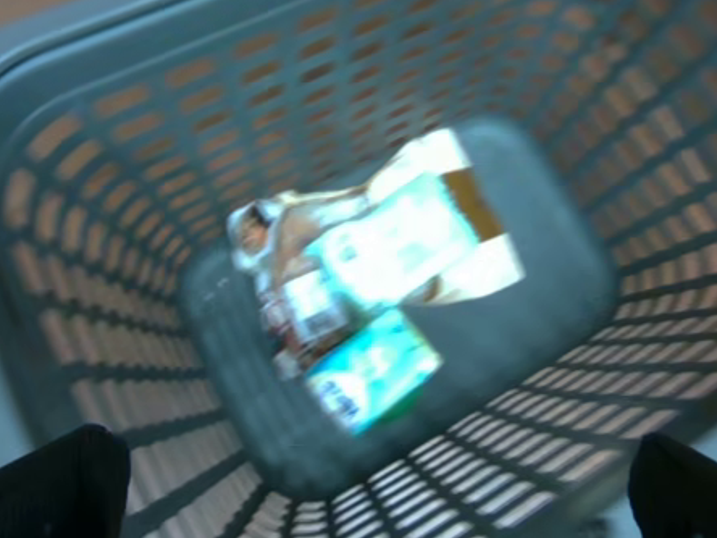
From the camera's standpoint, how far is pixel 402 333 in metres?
0.34

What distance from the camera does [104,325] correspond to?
286 millimetres

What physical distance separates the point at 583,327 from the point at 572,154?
15.3cm

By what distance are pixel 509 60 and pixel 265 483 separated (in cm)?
38.3

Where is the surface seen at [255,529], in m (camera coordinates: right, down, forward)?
(-0.061, 0.156, 0.315)

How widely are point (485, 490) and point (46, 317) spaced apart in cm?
22.9

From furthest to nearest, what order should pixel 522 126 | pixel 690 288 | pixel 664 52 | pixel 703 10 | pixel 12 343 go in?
1. pixel 522 126
2. pixel 690 288
3. pixel 664 52
4. pixel 703 10
5. pixel 12 343

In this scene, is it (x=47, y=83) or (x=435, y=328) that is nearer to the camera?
(x=47, y=83)

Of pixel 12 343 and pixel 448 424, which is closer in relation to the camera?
pixel 12 343

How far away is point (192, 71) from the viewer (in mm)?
271

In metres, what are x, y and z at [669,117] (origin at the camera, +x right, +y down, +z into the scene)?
(0.215, -0.105, 0.353)

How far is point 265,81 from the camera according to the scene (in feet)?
1.01

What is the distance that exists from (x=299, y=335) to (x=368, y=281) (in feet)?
0.24

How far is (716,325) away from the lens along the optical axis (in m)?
0.31

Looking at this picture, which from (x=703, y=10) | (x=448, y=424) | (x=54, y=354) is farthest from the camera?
(x=448, y=424)

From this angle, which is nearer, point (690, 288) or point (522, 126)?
point (690, 288)

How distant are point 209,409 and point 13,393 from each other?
20.3 cm

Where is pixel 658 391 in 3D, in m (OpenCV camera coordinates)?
(0.159, 0.065, 0.272)

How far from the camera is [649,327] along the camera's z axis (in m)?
0.39

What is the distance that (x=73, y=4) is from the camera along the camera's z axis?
0.23 meters

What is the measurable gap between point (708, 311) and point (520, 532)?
22.5cm

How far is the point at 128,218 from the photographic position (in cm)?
34.1

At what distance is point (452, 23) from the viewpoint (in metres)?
0.35
